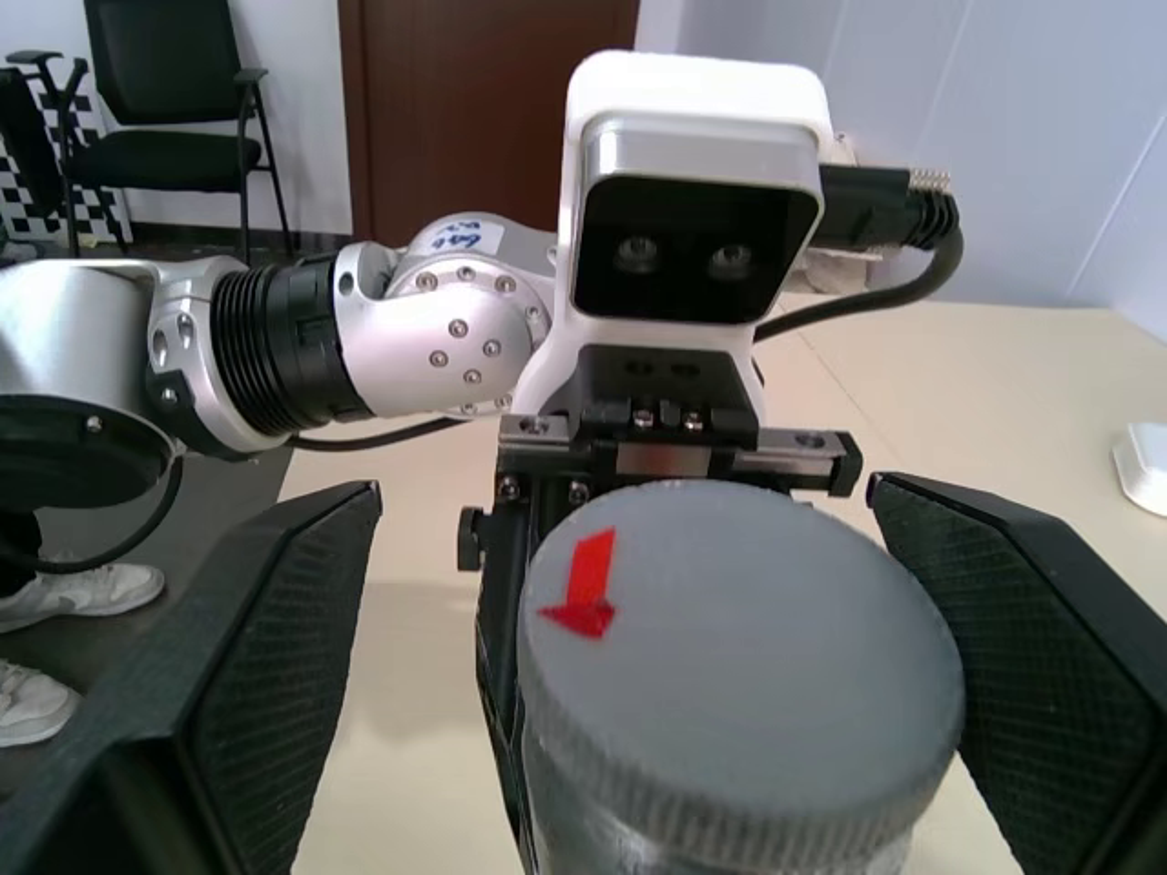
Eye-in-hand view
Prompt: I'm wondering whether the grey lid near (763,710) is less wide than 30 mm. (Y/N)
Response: N

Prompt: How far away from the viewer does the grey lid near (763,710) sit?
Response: 70 mm

